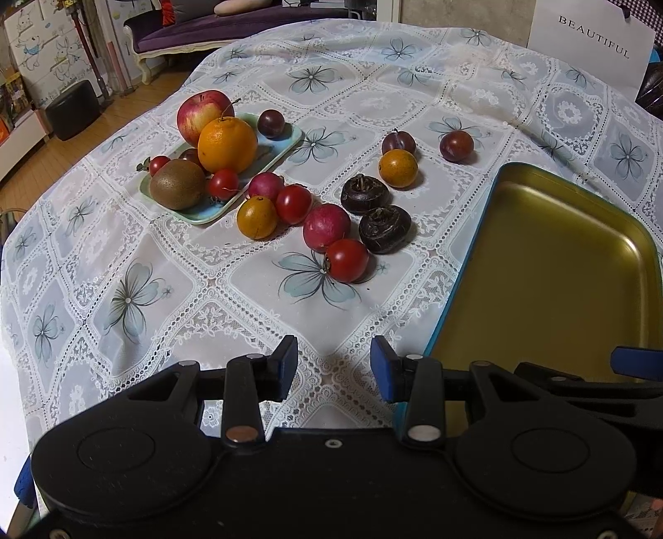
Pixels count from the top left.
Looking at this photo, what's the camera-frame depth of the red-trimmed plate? not in the image
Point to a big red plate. no big red plate in view
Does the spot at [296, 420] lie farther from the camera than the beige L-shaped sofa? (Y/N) not in the image
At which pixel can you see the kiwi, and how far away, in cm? [177, 183], 27.4 centimeters
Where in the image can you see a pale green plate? [286, 143]
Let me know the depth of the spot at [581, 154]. 34.7 centimeters
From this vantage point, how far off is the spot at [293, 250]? 26.6 centimeters
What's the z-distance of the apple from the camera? 30.5 centimeters
